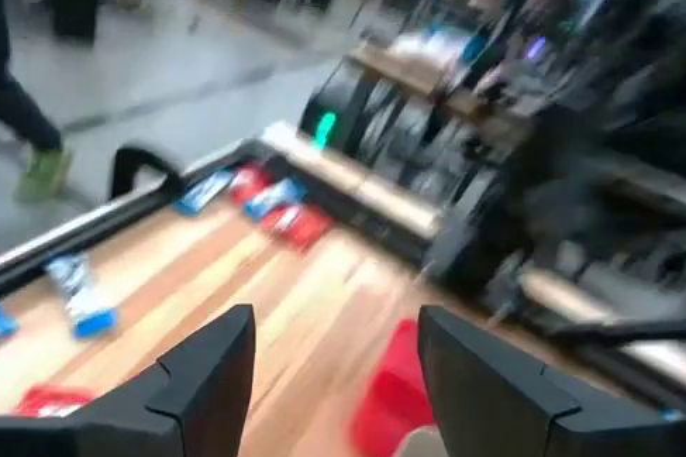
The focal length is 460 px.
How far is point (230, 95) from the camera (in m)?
3.099
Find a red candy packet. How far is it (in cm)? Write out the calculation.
Position in the image: (299, 222)
Opposite edges: (274, 209), (321, 237)
Size in pixels = sqrt((321 - 274)**2 + (237 - 209)**2) = 55 px
True size ~ 7.2 cm
Distance from the camera = focal length * true size / size in pixels = 460 * 7.2 / 55 = 60.2 cm
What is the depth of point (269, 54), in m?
4.020
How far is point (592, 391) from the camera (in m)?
0.066
